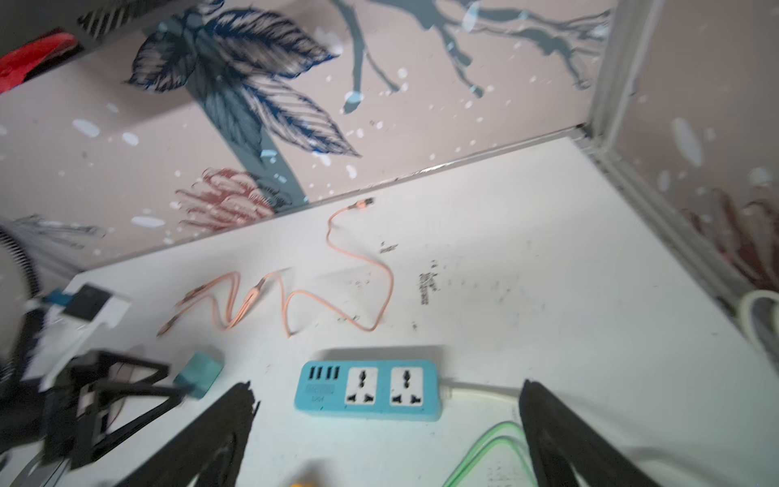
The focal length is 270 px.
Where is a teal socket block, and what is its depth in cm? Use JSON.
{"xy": [201, 371], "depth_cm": 36.8}
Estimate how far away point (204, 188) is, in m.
0.564
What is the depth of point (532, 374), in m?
0.283
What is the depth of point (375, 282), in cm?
40.5
